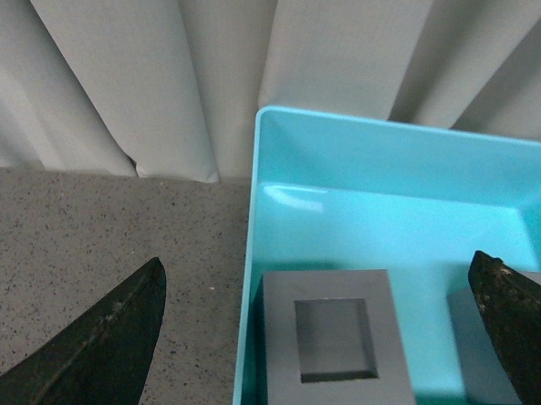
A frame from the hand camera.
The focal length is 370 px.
| the blue box located at (354, 193) distance to camera (cm) | 38.8 |
| side offset the blue box located at (354, 193) (cm; count right as positive) | 7.2 |
